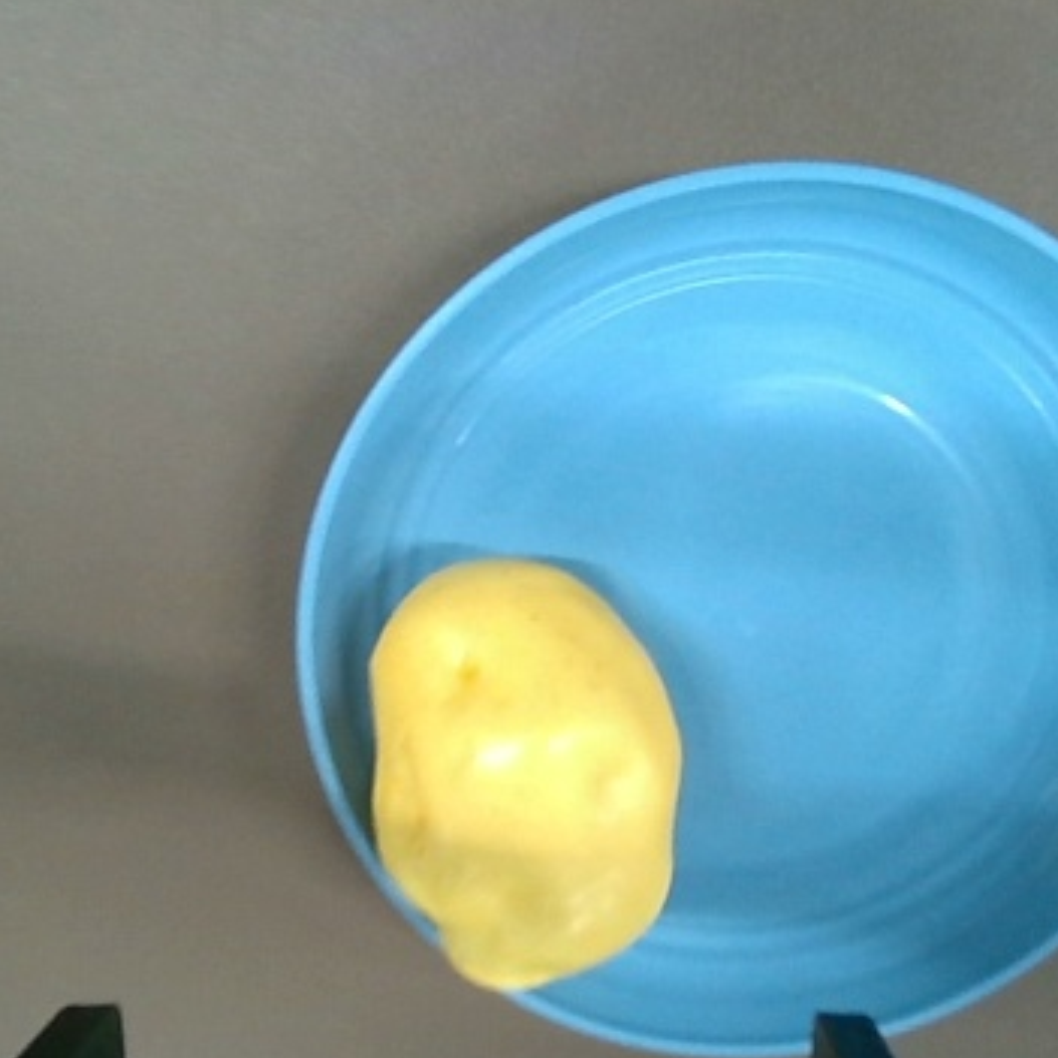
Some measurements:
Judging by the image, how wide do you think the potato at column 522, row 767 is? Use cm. 6.2 cm
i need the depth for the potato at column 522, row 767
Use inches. 8.9 in
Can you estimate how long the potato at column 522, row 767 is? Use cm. 9.0 cm
